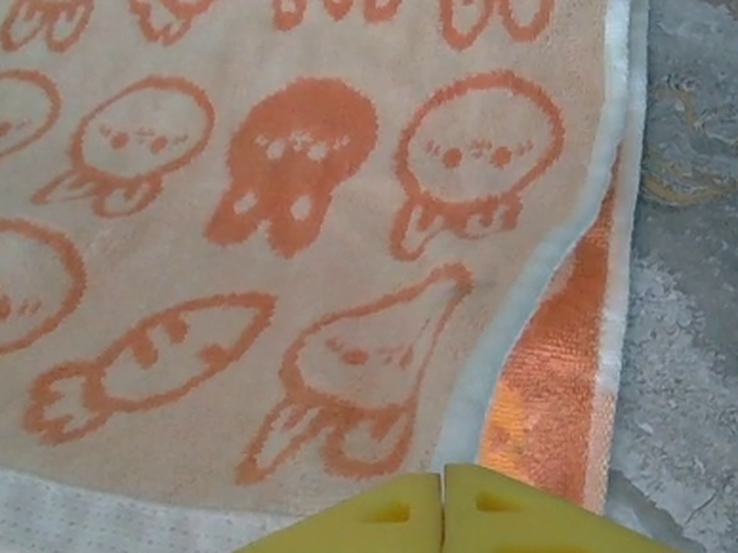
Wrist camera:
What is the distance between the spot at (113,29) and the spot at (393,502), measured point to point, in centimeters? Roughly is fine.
24 centimeters
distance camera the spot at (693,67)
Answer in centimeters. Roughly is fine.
19 centimeters
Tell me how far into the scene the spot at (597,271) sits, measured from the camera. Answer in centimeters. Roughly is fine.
20 centimeters
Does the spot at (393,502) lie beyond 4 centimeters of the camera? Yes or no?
yes
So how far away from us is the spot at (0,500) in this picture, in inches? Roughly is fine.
5 inches
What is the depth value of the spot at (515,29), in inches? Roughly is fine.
8 inches
